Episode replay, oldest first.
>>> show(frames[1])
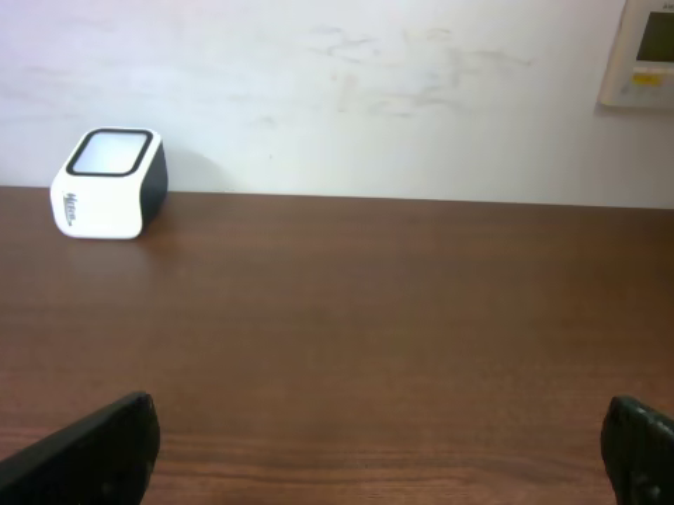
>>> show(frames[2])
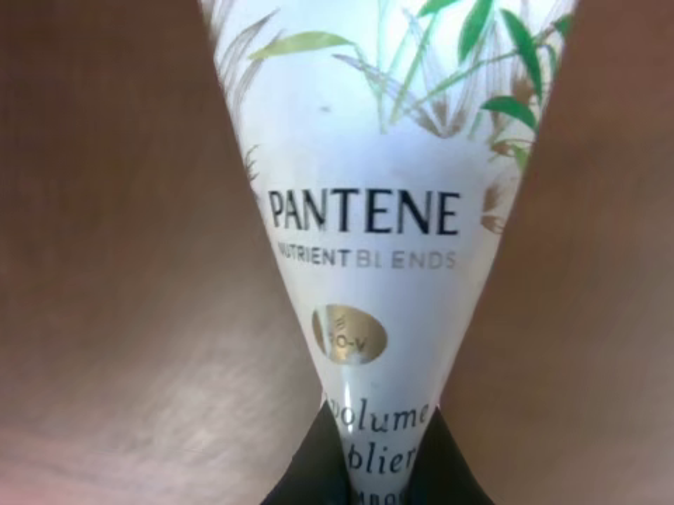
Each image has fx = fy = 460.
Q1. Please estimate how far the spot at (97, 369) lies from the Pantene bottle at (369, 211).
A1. ~17.3 cm

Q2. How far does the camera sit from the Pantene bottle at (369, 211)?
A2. ~5.9 cm

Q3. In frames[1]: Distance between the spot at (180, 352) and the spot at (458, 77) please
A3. ~44.2 cm

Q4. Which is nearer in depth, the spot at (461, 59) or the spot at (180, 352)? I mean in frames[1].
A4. the spot at (180, 352)

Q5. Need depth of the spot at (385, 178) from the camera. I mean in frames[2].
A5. ~5.8 cm

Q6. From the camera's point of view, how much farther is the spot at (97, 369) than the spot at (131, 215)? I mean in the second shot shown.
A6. ~2.8 cm

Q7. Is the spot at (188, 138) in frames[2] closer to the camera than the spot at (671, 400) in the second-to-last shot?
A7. yes

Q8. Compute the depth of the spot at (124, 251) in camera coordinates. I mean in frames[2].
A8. ~16.8 cm

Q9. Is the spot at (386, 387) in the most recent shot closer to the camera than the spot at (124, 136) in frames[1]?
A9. yes

